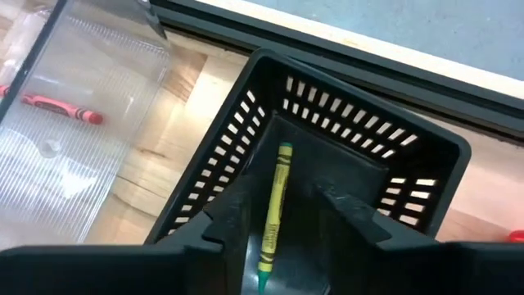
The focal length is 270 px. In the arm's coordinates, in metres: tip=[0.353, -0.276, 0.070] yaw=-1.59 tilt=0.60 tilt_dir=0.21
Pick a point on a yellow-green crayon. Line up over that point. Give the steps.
Yellow-green crayon: at (274, 215)
Where the gripper would land: (292, 197)
Gap right in the picture ≈ -0.011 m
Gap up in the picture ≈ -0.011 m
Picture right, in the arm's axes = (cos(yaw), sin(yaw)) = (cos(-1.59), sin(-1.59)) = (-0.019, -1.000)
Picture up, in the arm's axes = (-sin(yaw), cos(yaw)) = (1.000, -0.019)
Move = gap right × picture right + gap up × picture up = -0.011 × (-0.019, -1.000) + (-0.011) × (1.000, -0.019) = (-0.011, 0.011) m
Goal = tip + move = (0.353, -0.276) + (-0.011, 0.011) = (0.342, -0.265) m
Distance to move = √((-0.011)² + 0.011²) = 0.016 m
Already lined up (within 0.02 m)? 0.016 < 0.02, so yes
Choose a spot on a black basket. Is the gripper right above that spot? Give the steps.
Black basket: at (327, 139)
Where the gripper would land: (292, 197)
Gap right in the picture ≈ 0.024 m
Gap up in the picture ≈ 0.036 m
Picture right, in the arm's axes = (cos(yaw), sin(yaw)) = (cos(-1.59), sin(-1.59)) = (-0.019, -1.000)
Picture up, in the arm's axes = (-sin(yaw), cos(yaw)) = (1.000, -0.019)
Move = gap right × picture right + gap up × picture up = 0.024 × (-0.019, -1.000) + 0.036 × (1.000, -0.019) = (0.036, -0.025) m
Goal = tip + move = (0.353, -0.276) + (0.036, -0.025) = (0.389, -0.301) m
Distance to move = √(0.036² + (-0.025)²) = 0.044 m
Lined up (within 0.02 m)? 0.044 ≥ 0.02, so no
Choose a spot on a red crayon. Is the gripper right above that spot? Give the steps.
Red crayon: at (51, 105)
Where the gripper would land: (292, 197)
Gap right in the picture ≈ -0.183 m
Gap up in the picture ≈ 0.070 m
Picture right, in the arm's axes = (cos(yaw), sin(yaw)) = (cos(-1.59), sin(-1.59)) = (-0.019, -1.000)
Picture up, in the arm's axes = (-sin(yaw), cos(yaw)) = (1.000, -0.019)
Move = gap right × picture right + gap up × picture up = -0.183 × (-0.019, -1.000) + 0.070 × (1.000, -0.019) = (0.073, 0.182) m
Goal = tip + move = (0.353, -0.276) + (0.073, 0.182) = (0.426, -0.094) m
Distance to move = √(0.073² + 0.182²) = 0.196 m
Lined up (within 0.02 m)? 0.196 ≥ 0.02, so no
